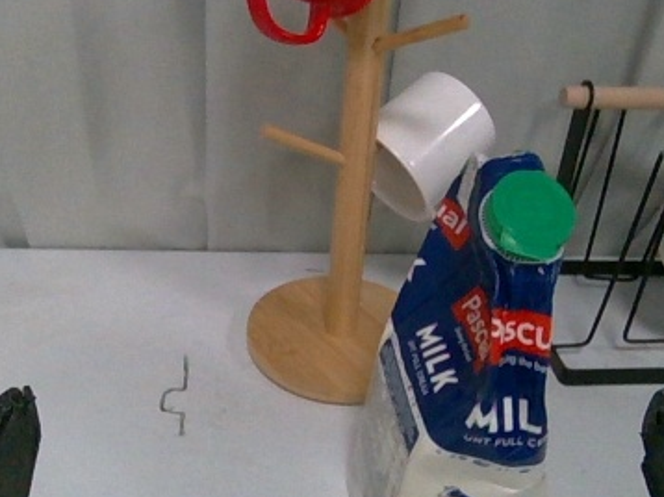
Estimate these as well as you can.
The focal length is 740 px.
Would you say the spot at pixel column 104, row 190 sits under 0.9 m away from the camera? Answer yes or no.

Yes.

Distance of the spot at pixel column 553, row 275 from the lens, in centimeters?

I'd say 26.5 cm.

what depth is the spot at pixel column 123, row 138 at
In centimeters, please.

About 51.1 cm.

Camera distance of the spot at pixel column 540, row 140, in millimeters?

Depth: 548 mm.

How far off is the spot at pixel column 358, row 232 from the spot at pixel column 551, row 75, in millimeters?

approx 186 mm

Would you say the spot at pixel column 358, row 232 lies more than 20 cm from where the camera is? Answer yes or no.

Yes.

